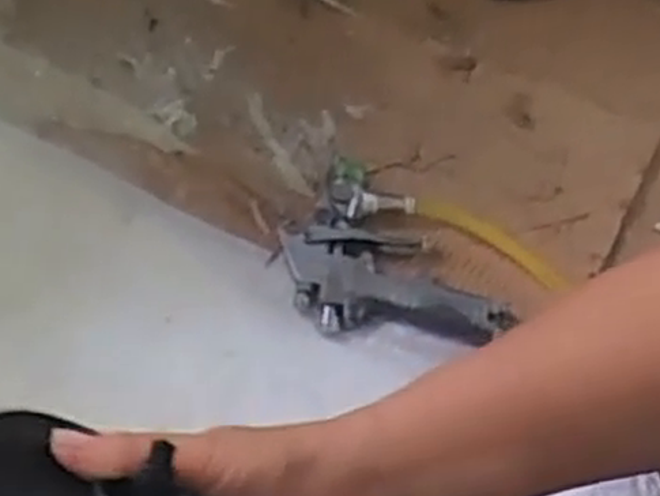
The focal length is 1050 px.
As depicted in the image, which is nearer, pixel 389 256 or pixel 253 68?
pixel 389 256

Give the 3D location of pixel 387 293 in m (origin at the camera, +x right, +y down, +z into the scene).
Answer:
(0.039, 0.031, 0.713)

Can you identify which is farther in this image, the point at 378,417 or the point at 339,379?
the point at 339,379

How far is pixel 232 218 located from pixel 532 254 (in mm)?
219

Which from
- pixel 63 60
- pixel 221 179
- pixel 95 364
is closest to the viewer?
pixel 95 364

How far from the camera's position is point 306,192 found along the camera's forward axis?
2.558 feet

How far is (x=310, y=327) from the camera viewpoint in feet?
2.352

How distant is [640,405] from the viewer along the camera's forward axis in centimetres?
42.6

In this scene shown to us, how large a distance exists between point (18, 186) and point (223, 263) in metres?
0.171

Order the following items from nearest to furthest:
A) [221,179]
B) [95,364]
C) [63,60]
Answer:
[95,364]
[221,179]
[63,60]

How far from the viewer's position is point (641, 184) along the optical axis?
0.774 meters

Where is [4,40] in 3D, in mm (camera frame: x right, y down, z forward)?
(-276, -176, 879)

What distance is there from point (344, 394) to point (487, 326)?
10.6 centimetres

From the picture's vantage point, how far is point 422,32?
2.910 ft

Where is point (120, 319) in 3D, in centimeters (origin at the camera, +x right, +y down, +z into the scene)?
(-14.3, 4.9, 71.2)

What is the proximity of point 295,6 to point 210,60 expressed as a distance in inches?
3.82

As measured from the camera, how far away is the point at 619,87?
0.840 m

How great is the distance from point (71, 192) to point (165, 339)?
147 millimetres

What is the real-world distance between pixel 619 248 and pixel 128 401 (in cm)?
35.8

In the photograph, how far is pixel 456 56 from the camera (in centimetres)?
85.7

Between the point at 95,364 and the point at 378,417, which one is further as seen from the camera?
the point at 95,364

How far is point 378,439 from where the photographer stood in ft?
1.390

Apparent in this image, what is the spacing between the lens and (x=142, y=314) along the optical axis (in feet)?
2.347
